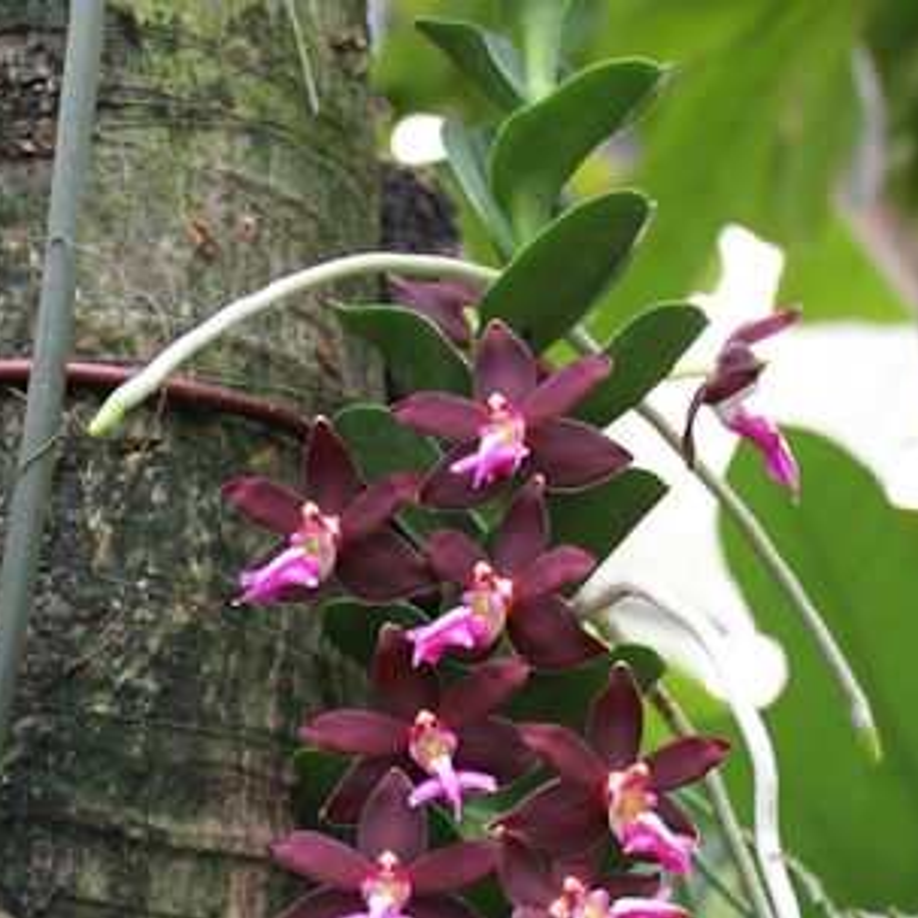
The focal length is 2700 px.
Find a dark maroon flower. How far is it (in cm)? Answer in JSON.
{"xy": [513, 425], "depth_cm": 66.3}
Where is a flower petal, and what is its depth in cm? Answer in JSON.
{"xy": [616, 719], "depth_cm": 63.8}
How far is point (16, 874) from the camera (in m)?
0.68
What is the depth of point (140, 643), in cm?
71.2
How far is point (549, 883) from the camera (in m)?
0.63
